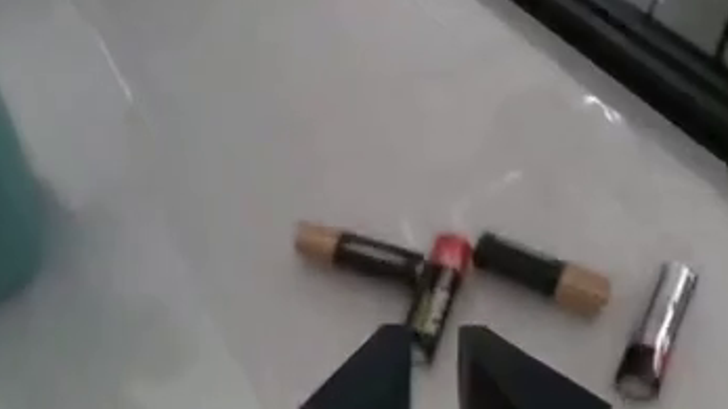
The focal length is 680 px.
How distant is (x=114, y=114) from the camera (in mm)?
330

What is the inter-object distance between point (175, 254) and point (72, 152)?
8.6 centimetres

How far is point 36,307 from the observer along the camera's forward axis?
25.9 cm

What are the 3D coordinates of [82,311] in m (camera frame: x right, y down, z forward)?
(-0.107, 0.041, 0.256)

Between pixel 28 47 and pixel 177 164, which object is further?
pixel 28 47

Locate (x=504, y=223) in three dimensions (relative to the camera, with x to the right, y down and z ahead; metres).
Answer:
(0.055, 0.008, 0.269)

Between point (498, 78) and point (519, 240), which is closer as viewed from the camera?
point (519, 240)

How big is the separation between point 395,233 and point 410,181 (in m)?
0.028

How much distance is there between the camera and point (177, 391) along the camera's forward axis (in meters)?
0.231

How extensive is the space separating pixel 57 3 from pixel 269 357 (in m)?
0.276

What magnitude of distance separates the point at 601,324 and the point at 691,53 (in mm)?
149

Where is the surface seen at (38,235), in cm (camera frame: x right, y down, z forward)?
(-12.9, 1.3, 26.9)

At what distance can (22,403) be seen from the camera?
0.232 metres

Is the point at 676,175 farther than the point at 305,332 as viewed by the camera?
Yes

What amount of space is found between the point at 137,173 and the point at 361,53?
0.410 feet

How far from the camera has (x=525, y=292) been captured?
24.8 cm

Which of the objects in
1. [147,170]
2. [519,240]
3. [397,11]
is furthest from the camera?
[397,11]

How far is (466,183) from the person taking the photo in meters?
0.285

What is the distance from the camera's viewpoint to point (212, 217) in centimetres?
28.3

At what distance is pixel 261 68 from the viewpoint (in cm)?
34.5

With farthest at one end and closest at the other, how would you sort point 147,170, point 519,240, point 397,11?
point 397,11
point 147,170
point 519,240

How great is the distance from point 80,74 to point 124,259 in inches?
5.15

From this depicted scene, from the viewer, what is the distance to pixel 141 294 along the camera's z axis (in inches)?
10.20
